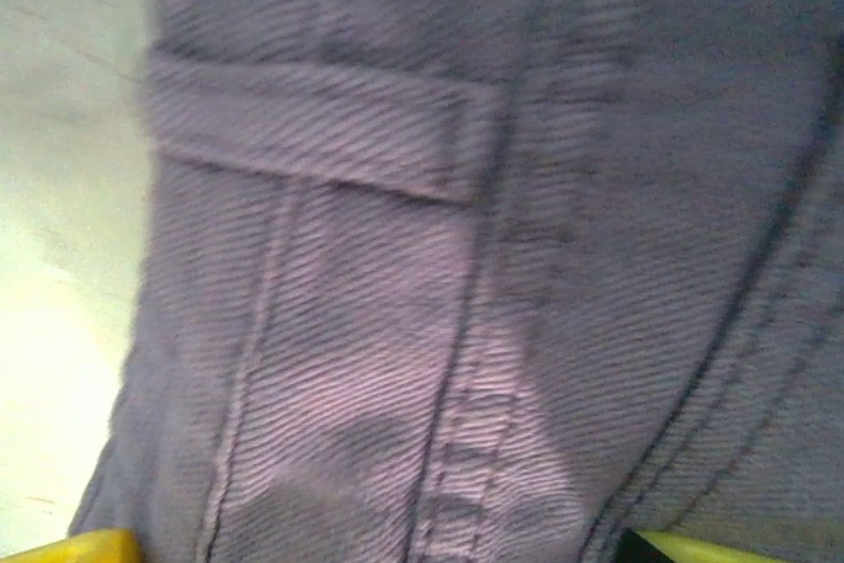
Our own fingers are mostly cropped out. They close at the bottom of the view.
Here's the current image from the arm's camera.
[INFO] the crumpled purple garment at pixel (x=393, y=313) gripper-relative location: right 0.2cm, up 3.7cm, forward 1.5cm
